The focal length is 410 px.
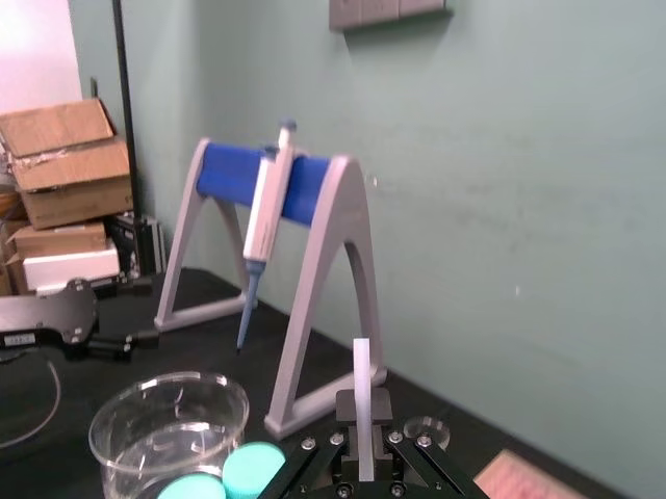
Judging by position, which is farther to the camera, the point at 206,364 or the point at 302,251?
the point at 302,251

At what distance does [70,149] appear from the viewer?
1.58 m

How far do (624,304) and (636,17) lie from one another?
1.194 feet

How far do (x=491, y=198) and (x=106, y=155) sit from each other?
1560 millimetres

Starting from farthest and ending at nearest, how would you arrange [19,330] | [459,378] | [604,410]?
[459,378] → [604,410] → [19,330]

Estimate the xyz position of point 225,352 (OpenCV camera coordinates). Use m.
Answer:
(-0.150, 0.130, 0.550)

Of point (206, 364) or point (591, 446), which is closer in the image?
point (206, 364)

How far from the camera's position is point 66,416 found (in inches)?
16.63

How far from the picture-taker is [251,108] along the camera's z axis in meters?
1.10

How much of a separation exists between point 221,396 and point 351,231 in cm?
19.2

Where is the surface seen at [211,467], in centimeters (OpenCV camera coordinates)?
(-7.0, 11.8, 22.6)

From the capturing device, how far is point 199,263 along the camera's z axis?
152.5cm

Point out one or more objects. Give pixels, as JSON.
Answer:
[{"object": "rod", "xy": [360, 393]}]

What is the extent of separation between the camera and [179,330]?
60.5 cm

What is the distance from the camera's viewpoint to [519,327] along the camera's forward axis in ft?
2.20

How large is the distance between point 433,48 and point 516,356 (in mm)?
539

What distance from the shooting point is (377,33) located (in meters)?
0.77

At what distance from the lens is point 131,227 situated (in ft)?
5.35
